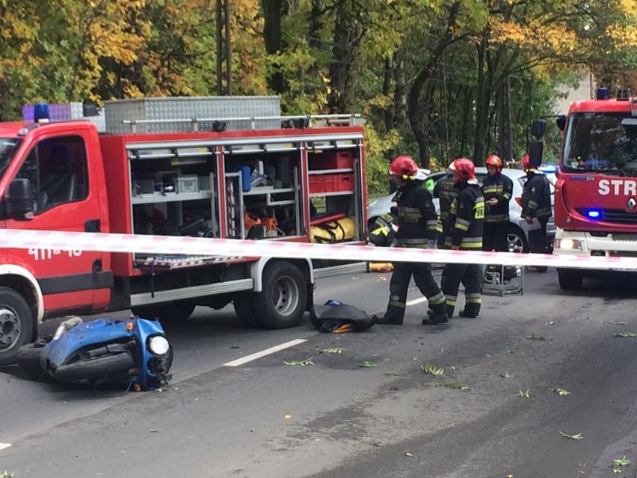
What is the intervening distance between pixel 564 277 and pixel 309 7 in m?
10.8

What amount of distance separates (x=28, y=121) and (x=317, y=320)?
3.54 meters

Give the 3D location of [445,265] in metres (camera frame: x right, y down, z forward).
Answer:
(1.49, 0.31, 11.06)

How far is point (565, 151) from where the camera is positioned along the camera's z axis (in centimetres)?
1223

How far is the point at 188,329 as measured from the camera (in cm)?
1024

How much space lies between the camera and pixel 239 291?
9.80 metres

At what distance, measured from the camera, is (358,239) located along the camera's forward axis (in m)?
10.9

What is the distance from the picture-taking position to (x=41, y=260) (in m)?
8.02

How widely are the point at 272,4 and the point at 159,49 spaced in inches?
130

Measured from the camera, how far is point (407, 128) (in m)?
36.6

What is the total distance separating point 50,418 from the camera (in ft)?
21.9

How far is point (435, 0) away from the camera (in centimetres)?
1995

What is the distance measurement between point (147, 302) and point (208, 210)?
1159 millimetres

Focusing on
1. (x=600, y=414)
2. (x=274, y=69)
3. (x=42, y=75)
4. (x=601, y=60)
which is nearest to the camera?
(x=600, y=414)

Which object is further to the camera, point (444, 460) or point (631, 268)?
point (631, 268)

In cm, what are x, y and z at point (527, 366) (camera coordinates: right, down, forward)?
(186, 113, 835)

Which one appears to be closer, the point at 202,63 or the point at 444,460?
the point at 444,460

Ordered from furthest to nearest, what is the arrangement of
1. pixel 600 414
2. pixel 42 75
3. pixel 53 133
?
pixel 42 75 → pixel 53 133 → pixel 600 414

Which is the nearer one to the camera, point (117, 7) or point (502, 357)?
point (502, 357)

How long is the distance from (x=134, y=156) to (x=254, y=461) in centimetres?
376

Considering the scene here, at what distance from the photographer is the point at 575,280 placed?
13.0 metres

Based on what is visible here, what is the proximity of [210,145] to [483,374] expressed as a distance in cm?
342

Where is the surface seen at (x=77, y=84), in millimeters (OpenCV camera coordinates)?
(-4403, -2826, 17141)
